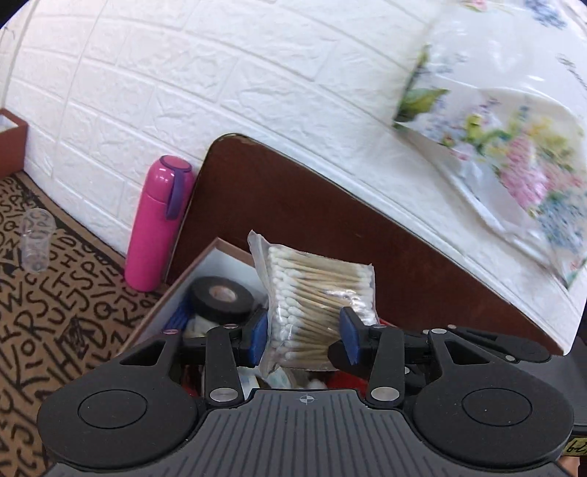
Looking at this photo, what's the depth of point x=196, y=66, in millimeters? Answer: about 273 mm
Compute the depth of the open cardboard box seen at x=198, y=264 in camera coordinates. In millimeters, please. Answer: about 305 mm
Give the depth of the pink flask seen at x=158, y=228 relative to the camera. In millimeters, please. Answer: about 306 mm
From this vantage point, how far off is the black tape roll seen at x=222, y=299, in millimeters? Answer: about 310 mm
